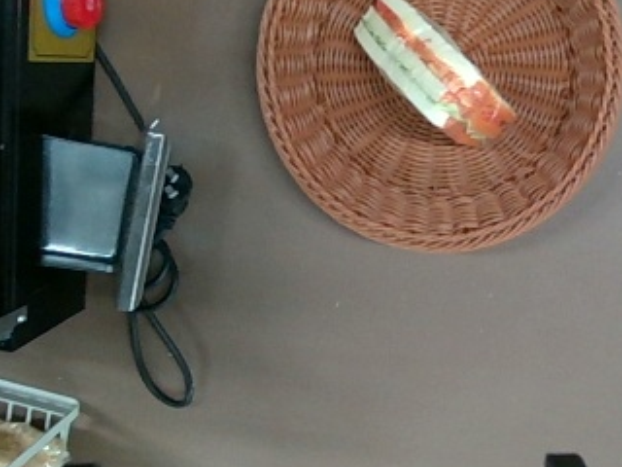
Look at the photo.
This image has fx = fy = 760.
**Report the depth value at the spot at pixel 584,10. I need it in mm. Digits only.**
565

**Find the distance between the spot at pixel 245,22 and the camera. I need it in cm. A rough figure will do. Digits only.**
67

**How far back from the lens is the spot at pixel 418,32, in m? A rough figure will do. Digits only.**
0.55

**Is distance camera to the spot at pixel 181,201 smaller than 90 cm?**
yes

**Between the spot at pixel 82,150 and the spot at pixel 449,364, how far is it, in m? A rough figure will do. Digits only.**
0.37

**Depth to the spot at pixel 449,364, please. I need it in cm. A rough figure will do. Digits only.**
70

